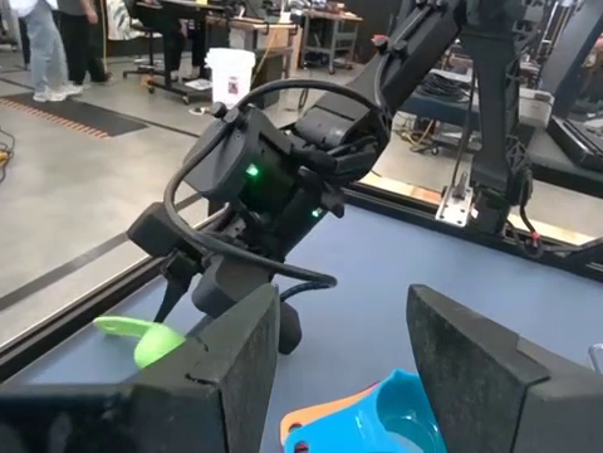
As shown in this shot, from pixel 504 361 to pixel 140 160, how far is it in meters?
3.208

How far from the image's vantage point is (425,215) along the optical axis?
704 mm

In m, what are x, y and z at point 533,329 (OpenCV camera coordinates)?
(0.288, 0.127, 0.497)

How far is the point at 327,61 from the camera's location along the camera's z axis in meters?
5.770

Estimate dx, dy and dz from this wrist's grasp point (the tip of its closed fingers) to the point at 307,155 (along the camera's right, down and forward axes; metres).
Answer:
(-0.007, -0.079, 0.228)

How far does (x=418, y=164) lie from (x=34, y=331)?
3264 mm

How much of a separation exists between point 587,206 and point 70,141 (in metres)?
3.703

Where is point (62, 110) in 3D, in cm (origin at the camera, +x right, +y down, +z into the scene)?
(-221.4, -107.5, 377.8)

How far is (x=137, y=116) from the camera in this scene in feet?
12.755

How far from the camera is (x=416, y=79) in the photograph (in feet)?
1.228

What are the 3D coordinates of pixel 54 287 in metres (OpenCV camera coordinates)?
(-1.056, 0.261, 1.743)

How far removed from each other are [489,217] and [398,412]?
17.96 inches

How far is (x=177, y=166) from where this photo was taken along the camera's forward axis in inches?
117.16

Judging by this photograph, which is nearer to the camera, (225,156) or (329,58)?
(225,156)

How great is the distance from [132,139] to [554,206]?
10.286 ft

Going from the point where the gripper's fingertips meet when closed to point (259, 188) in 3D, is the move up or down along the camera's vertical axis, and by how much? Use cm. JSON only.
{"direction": "up", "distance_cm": 5.0}

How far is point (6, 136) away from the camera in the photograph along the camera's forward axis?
122.06 inches

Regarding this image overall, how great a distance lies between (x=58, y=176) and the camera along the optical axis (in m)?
2.633

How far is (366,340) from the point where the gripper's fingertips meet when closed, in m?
0.361

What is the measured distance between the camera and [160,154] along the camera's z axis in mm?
3150

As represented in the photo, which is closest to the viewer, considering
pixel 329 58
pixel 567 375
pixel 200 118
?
pixel 567 375

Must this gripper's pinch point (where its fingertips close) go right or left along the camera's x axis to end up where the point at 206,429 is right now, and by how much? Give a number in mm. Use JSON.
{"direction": "left", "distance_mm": 24}

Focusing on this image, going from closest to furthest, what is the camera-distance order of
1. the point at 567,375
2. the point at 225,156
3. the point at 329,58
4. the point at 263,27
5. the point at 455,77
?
1. the point at 567,375
2. the point at 225,156
3. the point at 455,77
4. the point at 263,27
5. the point at 329,58

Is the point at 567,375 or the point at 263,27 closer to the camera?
the point at 567,375

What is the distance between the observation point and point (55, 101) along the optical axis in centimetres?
398.3

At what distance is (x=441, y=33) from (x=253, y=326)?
14.86 inches
